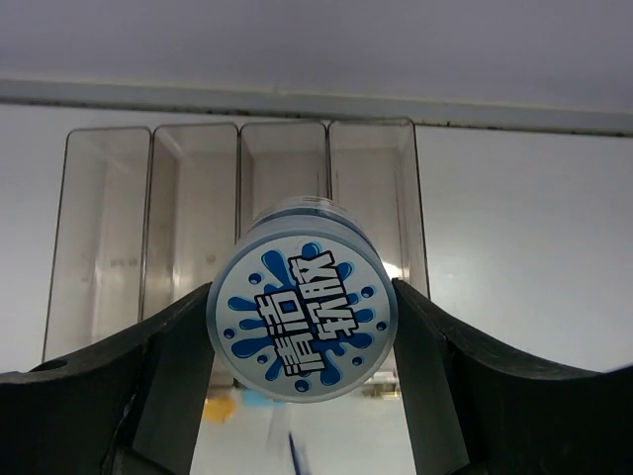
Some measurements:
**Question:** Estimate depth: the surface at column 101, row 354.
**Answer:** 81 millimetres.

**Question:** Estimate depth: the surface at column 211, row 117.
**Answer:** 427 millimetres.

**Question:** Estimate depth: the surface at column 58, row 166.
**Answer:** 408 millimetres.

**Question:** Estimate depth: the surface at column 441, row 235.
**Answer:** 390 millimetres.

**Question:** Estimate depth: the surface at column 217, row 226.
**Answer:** 392 millimetres.

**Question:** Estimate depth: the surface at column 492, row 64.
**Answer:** 376 millimetres.

